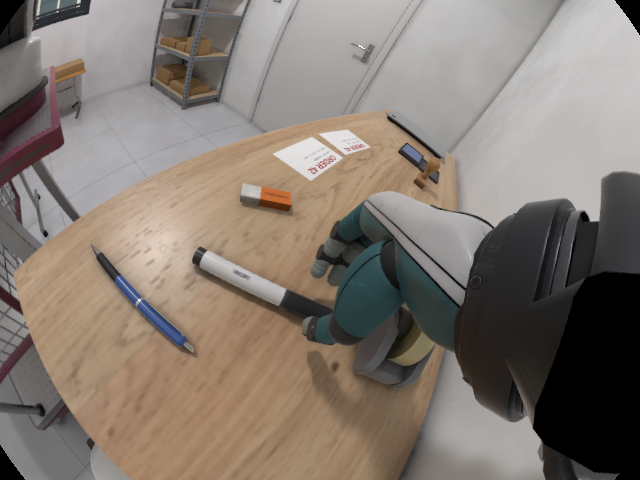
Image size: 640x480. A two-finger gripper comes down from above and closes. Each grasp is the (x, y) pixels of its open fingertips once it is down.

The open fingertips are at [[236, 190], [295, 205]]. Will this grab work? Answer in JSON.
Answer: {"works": true}

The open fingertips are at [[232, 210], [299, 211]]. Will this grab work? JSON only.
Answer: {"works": false, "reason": "slips"}

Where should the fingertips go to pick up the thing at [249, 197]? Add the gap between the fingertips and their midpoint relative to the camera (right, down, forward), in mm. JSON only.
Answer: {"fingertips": [[231, 198], [296, 203]], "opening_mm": 82, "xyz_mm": [-65, -47, 265]}

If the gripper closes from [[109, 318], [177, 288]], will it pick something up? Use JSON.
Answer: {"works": true}

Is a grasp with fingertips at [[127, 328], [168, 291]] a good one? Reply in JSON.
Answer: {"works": true}

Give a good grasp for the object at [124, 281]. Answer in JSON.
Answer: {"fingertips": [[122, 310], [145, 283]]}

